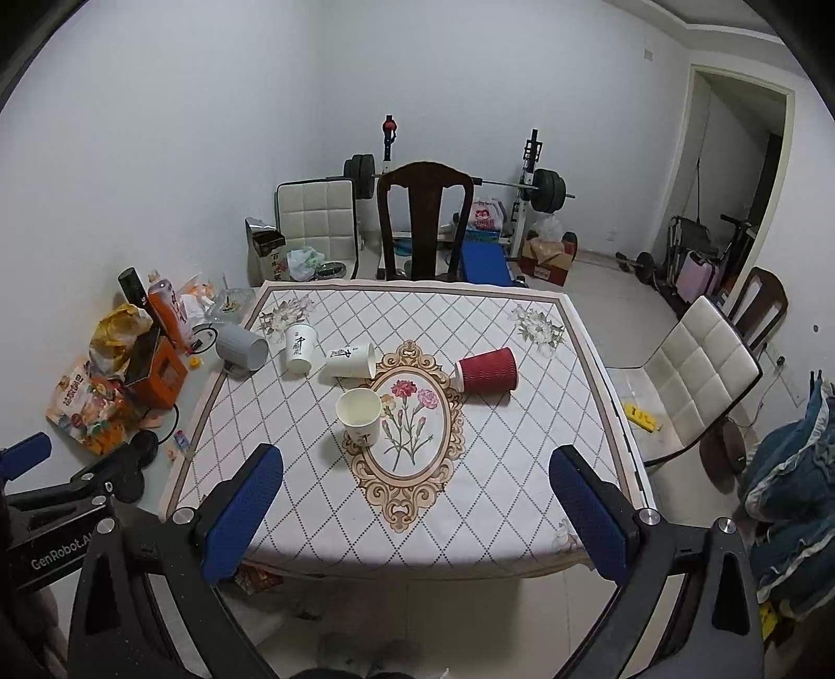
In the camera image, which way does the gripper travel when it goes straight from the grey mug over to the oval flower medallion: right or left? Right.
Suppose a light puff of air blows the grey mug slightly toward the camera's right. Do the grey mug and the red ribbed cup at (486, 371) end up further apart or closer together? Closer together.
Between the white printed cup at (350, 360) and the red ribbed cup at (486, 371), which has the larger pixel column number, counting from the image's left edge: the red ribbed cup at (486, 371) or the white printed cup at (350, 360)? The red ribbed cup.
